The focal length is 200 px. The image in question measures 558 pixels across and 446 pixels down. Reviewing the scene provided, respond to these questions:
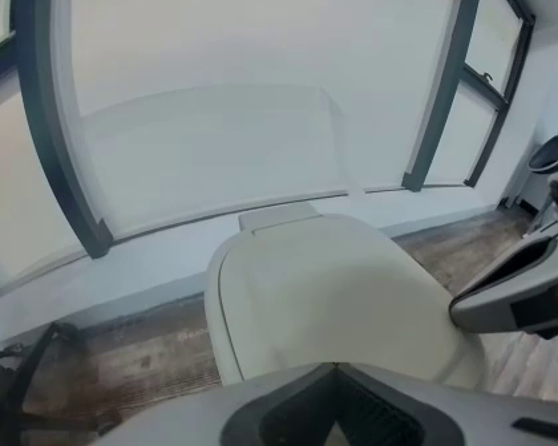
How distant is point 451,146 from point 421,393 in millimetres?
1735

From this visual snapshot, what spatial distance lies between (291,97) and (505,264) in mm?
857

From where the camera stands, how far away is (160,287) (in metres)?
0.588

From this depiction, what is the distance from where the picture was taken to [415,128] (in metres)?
0.977

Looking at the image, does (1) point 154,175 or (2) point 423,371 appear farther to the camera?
(1) point 154,175

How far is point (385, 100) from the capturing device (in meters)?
0.846

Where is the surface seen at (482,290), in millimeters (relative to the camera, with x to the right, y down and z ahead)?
(136, 40, 85)

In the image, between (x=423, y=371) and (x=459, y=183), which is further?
(x=459, y=183)

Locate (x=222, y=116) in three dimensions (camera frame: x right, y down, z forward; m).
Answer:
(-0.215, -0.389, 0.728)

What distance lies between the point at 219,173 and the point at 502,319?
898 mm

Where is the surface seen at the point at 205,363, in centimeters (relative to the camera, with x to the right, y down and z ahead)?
(-21.9, 36.0, 46.2)

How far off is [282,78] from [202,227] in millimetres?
637

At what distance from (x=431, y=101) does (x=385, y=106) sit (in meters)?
0.350

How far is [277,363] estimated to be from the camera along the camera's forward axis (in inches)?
4.32

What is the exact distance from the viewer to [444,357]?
0.087m

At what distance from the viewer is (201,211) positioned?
89.0 cm

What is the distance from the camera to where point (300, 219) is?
0.229 meters

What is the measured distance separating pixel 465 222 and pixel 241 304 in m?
1.583

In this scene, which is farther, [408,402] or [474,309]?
[474,309]

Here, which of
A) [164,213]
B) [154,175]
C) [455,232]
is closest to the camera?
[154,175]

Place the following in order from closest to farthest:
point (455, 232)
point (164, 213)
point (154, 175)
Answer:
point (154, 175)
point (164, 213)
point (455, 232)

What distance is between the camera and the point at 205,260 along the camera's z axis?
66.0 cm

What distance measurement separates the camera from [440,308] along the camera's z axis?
114 millimetres
